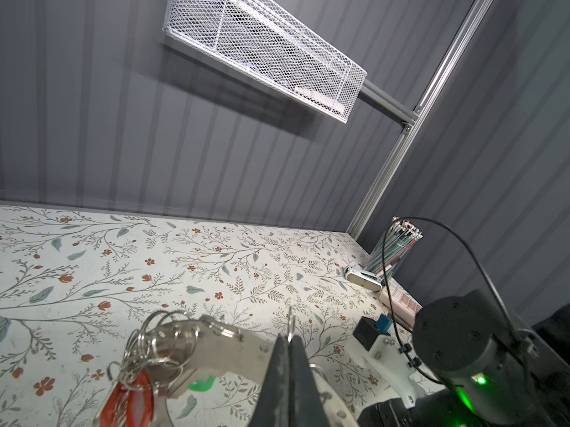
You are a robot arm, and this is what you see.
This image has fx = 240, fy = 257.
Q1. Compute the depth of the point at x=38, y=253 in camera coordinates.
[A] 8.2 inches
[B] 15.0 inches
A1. B

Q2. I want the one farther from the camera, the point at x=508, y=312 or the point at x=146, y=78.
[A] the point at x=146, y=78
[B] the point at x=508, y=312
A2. A

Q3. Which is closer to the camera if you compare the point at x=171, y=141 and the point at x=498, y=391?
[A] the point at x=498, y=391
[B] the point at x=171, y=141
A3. A

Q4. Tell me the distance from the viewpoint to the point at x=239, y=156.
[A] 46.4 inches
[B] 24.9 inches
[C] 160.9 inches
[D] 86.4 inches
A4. B

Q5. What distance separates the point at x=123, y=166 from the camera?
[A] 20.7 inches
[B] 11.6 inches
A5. A

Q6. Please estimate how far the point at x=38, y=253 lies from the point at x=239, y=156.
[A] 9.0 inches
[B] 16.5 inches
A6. B

